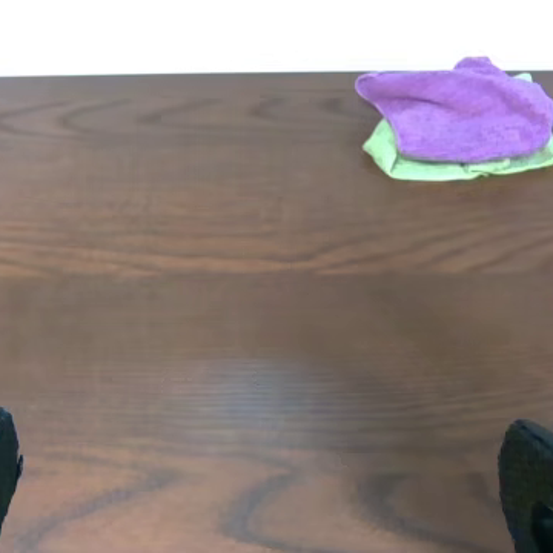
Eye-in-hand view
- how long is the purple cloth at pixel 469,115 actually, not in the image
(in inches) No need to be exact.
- 7 inches
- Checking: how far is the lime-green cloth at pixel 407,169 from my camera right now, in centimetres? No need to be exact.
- 54 centimetres
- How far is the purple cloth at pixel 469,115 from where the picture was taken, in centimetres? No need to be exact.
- 54 centimetres
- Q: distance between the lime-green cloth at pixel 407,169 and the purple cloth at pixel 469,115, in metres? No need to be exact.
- 0.09 metres
